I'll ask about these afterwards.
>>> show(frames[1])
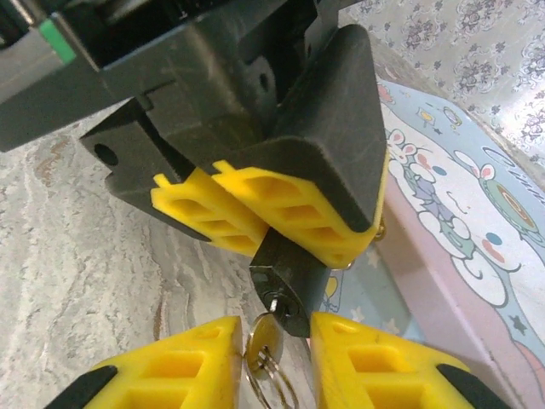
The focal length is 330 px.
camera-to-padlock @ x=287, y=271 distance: 0.089m.
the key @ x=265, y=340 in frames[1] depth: 0.092m.
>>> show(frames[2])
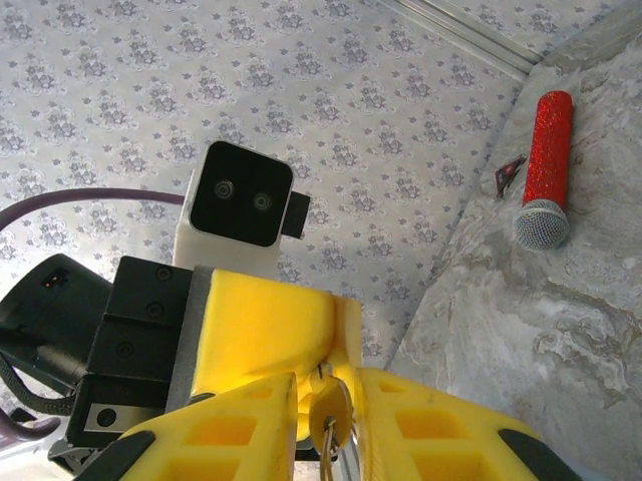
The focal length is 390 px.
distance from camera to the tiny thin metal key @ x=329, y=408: 0.085m.
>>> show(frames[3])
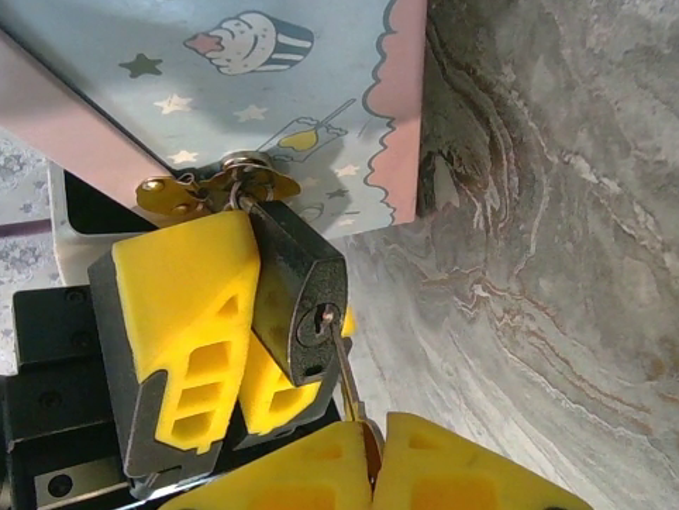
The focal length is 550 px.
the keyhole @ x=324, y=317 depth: 0.119m.
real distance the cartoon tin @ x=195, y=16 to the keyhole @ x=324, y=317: 0.063m.
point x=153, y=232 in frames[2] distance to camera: 0.680m.
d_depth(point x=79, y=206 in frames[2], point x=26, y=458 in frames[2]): 0.400m.
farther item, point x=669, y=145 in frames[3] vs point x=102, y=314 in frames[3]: Point x=102, y=314 in frames[3].
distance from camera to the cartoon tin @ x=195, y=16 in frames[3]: 0.090m.
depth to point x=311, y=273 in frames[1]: 0.095m.
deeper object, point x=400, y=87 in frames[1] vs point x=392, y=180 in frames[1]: Point x=400, y=87 in frames[1].
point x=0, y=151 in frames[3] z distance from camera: 0.693m.
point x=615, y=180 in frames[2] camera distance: 0.367m.
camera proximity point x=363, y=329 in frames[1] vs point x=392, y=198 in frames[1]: Point x=363, y=329 in frames[1].
